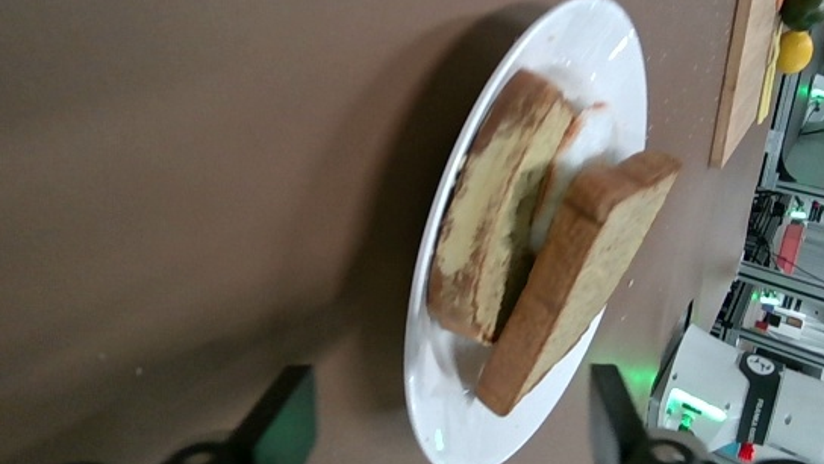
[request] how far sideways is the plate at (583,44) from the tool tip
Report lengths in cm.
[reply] 5.3 centimetres right.
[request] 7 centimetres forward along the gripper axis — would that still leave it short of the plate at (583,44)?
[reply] Yes.
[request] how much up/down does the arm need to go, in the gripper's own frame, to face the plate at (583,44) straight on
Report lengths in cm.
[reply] 10.7 centimetres up.
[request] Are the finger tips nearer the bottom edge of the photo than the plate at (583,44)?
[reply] Yes.
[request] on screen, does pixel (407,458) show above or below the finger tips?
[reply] Below.
